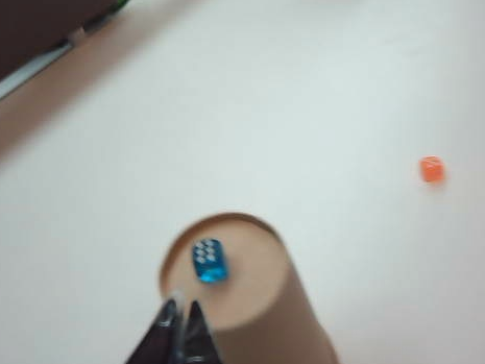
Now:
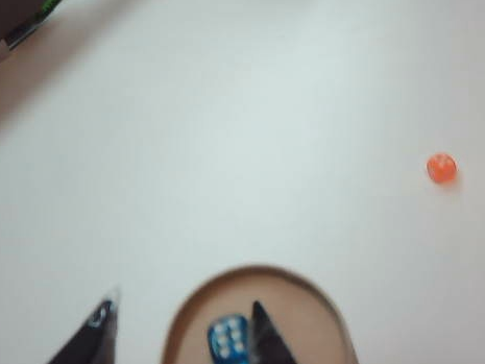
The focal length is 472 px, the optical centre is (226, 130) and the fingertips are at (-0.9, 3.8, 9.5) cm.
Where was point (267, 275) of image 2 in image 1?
[243, 221]
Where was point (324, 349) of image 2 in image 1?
[270, 269]
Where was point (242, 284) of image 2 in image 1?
[226, 224]
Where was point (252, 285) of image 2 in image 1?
[232, 226]
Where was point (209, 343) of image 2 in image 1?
[191, 253]
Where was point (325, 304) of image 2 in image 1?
[278, 241]
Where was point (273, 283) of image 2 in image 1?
[246, 226]
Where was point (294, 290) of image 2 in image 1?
[260, 231]
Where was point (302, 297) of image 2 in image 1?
[264, 236]
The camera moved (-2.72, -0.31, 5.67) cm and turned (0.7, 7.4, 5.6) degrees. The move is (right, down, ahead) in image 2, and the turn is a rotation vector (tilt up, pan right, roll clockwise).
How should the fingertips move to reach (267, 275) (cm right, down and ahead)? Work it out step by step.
Match in image 1: (243, 221)
Lens distortion: small
With the camera's turn undone = (243, 221) rotated by (-0.7, -7.4, -5.6) degrees = (191, 228)
Disparity in x = 191 − 267 = -76 px
Pixels from centre = 191 − 226 = -35 px
Depth = (focal length × move right − pixels from centre × move ahead) / disparity = (472 × (-2.72) − (-35) × 5.67) / (-76) = (-1283.84 − (-198.45)) / (-76) = -1085.39 / (-76) = 14.3 cm
Right of the camera = (x − centre x) × depth / focal length = (267 − 226) × 14.3 / 472 = 1.2 cm
Down from the camera = (y − centre y) × depth / focal length = (275 − 130) × 14.3 / 472 = 4.4 cm
Offset = (right, down, depth) − fingertips = (1.2, 4.4, 14.3) − (-0.9, 3.8, 9.5) = (2.1, 0.6, 4.8) cm
Between the fingers? no
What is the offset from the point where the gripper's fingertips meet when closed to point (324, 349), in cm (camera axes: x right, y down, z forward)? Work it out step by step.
Match in image 1: (270, 269)
Lens distortion: small
With the camera's turn undone = (270, 269) rotated by (-0.7, -7.4, -5.6) degrees = (223, 273)
Disparity in x = 223 − 324 = -101 px
Pixels from centre = 223 − 226 = -3 px
Depth = (focal length × move right − pixels from centre × move ahead) / disparity = (472 × (-2.72) − (-3) × 5.67) / (-101) = (-1283.84 − (-17.01)) / (-101) = -1266.83 / (-101) = 12.5 cm
Right of the camera = (x − centre x) × depth / focal length = (324 − 226) × 12.5 / 472 = 2.6 cm
Down from the camera = (y − centre y) × depth / focal length = (349 − 130) × 12.5 / 472 = 5.8 cm
Offset = (right, down, depth) − fingertips = (2.6, 5.8, 12.5) − (-0.9, 3.8, 9.5) = (3.5, 2.0, 3.0) cm
Between the fingers? no
